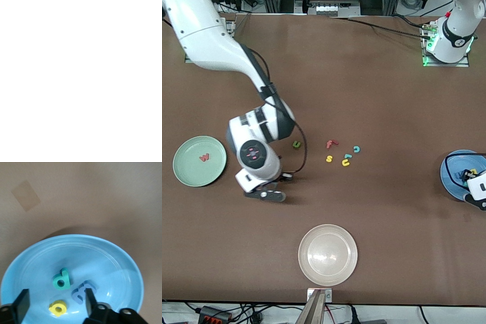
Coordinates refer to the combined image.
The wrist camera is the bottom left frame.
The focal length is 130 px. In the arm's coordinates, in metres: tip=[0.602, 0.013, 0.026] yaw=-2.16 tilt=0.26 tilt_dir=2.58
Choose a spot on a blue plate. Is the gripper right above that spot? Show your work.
Blue plate: pixel (71, 273)
Spot straight below the gripper: (58, 282)
Offset right in the picture ≈ 0.019 m
Offset up in the picture ≈ 0.011 m
Picture right, in the arm's axes = (cos(yaw), sin(yaw)) = (cos(-2.16), sin(-2.16)) = (-0.556, -0.831)
Picture up, in the arm's axes = (-sin(yaw), cos(yaw)) = (0.831, -0.556)
Move = offset right * picture right + offset up * picture up = 0.019 * (-0.556, -0.831) + 0.011 * (0.831, -0.556) = (-0.001, -0.022) m
Goal = tip + move = (0.602, 0.013) + (-0.001, -0.022) = (0.601, -0.009) m
Distance to move = sqrt((-0.001)^2 + (-0.022)^2) = 0.022 m
Lined up (within 0.02 m)? 0.022 >= 0.02, so no
